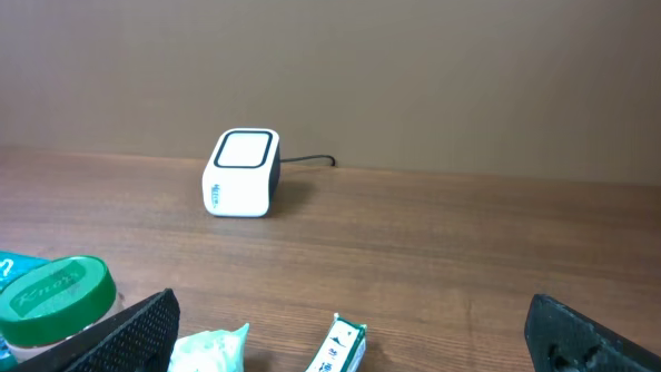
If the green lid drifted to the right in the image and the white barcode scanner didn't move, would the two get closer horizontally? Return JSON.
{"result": "yes"}
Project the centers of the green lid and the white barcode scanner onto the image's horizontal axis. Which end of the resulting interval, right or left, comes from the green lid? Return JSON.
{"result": "left"}
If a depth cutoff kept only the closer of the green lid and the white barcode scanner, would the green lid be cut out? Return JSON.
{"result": "no"}
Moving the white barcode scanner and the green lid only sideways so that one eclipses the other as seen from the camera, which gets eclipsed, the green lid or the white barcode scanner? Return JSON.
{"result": "the white barcode scanner"}
